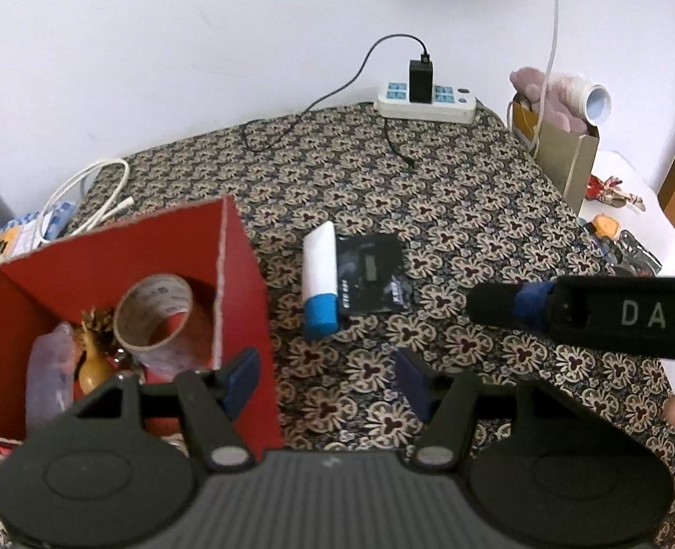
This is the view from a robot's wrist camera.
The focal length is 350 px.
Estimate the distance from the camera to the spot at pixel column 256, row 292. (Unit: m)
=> Estimated at 0.279 m.
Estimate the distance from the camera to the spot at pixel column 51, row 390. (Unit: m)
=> Estimated at 0.254 m.
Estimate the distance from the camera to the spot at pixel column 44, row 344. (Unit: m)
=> Estimated at 0.275 m.
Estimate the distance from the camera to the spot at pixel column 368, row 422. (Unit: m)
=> Estimated at 0.258 m.
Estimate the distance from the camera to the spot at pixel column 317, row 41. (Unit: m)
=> Estimated at 0.492 m.
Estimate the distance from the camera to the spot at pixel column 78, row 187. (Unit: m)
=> Estimated at 0.598 m.
